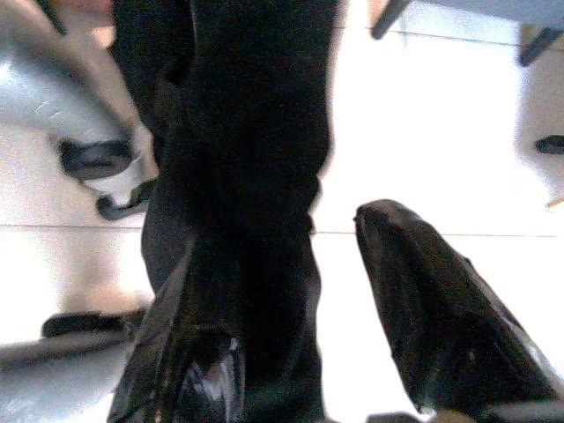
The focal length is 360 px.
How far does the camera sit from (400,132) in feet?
2.755

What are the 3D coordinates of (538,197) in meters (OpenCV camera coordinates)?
(0.616, -0.021, 0.834)

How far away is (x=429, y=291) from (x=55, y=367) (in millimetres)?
268

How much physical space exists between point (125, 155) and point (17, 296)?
48.1 cm

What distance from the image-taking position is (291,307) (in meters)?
0.102

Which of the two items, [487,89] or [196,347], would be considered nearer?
[196,347]

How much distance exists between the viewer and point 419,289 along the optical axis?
0.225ft

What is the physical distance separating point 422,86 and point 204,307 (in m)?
0.935

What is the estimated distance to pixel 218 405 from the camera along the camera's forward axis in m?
0.064

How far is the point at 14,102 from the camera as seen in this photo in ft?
0.843

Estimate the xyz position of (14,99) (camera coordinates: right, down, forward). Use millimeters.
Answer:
(-196, -79, 254)

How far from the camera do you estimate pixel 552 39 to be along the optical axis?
2.953 ft

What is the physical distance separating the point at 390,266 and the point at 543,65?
1.115 meters

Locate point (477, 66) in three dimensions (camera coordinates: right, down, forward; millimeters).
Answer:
(499, -358, 888)

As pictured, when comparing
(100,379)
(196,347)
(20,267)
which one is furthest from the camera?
(20,267)

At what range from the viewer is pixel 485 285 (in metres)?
0.066

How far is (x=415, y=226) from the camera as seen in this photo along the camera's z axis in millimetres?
79

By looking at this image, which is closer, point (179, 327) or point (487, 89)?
point (179, 327)

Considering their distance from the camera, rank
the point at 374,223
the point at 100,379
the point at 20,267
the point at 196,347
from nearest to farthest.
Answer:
the point at 196,347 → the point at 374,223 → the point at 100,379 → the point at 20,267

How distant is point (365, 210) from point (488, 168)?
0.885m

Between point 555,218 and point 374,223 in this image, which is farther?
point 555,218

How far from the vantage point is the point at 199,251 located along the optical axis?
82mm

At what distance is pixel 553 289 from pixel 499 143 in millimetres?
361
